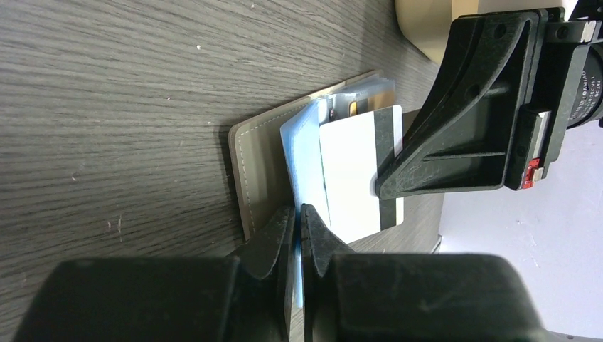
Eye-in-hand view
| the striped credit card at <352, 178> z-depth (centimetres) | 18.5 |
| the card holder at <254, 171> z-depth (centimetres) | 13.1 |
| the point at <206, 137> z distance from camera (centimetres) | 11.3 |
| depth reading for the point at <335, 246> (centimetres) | 9.0 |
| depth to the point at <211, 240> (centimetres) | 12.3 |
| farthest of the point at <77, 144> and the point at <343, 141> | point at <343, 141> |
